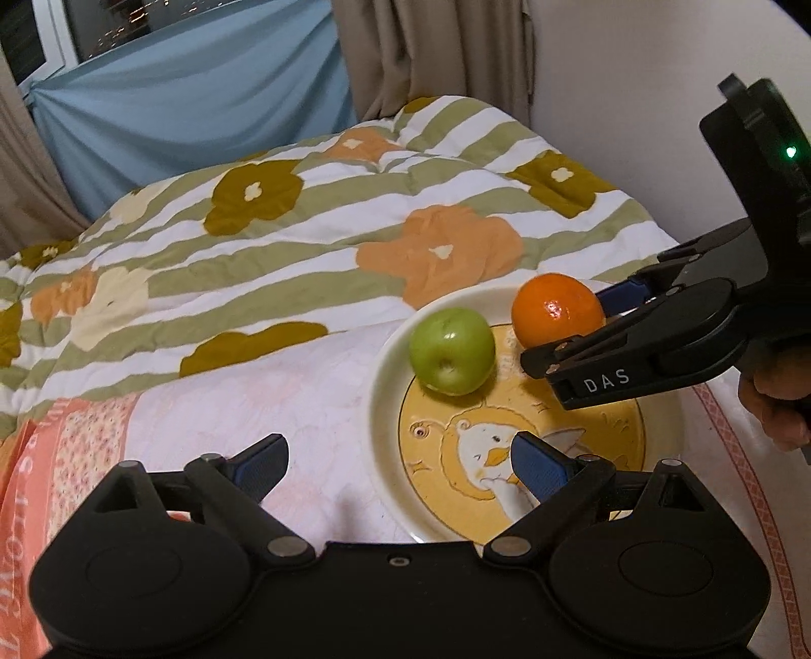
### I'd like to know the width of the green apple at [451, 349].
approximately 2.0 in

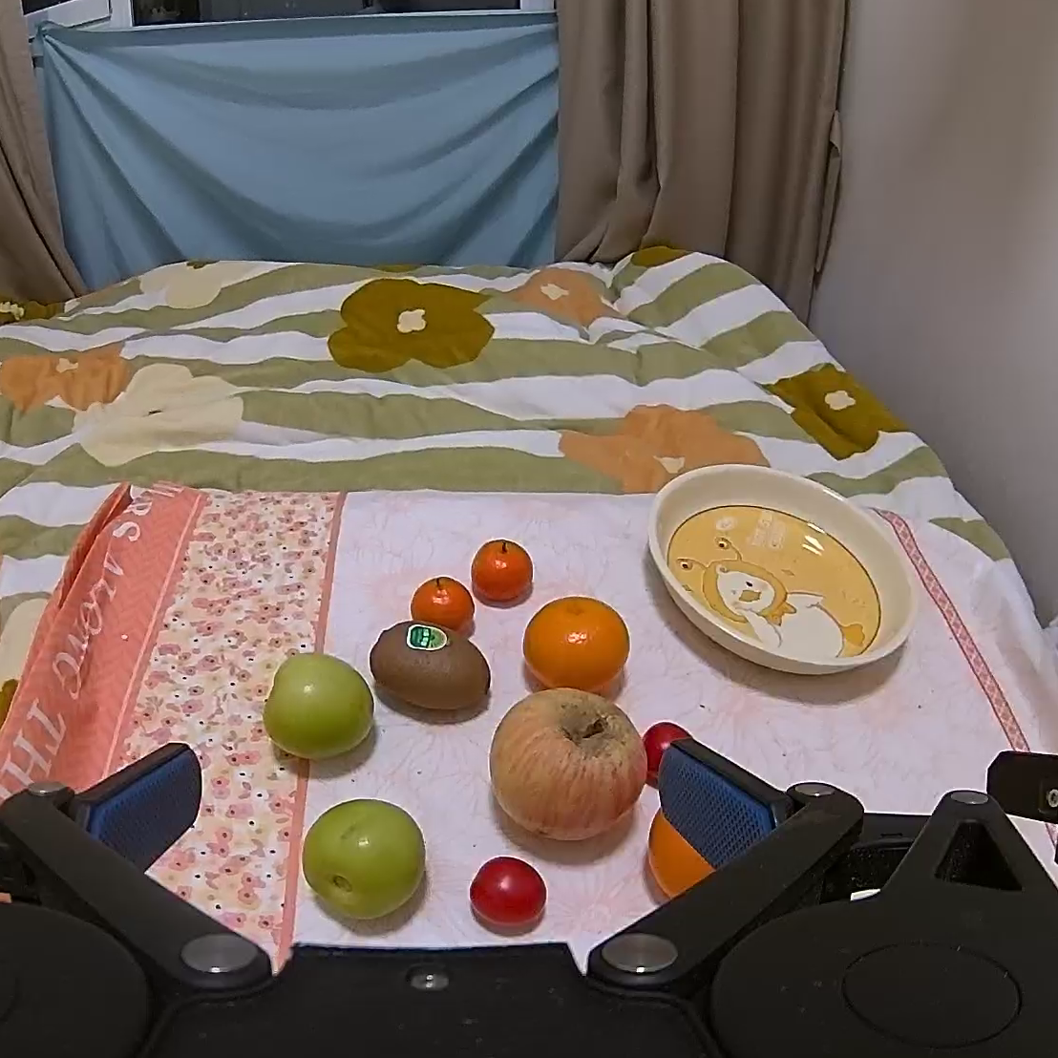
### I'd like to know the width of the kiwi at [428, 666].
approximately 1.7 in

